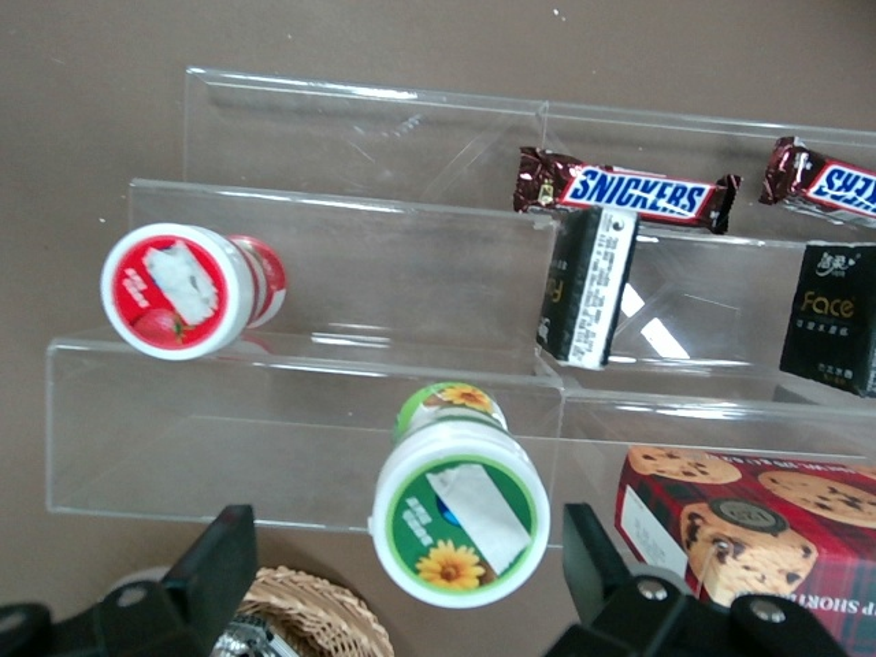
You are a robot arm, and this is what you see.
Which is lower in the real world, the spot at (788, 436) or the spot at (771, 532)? the spot at (788, 436)
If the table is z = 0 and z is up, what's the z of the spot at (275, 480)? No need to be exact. 15 centimetres
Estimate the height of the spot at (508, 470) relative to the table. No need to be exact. 23 centimetres
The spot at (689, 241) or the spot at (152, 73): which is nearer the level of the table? the spot at (152, 73)
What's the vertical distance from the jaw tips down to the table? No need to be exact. 23 centimetres
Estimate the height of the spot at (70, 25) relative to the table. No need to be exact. 0 centimetres
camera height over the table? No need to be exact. 38 centimetres
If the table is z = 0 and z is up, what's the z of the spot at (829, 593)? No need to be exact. 23 centimetres
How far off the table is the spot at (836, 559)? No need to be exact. 23 centimetres
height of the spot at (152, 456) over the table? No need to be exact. 14 centimetres
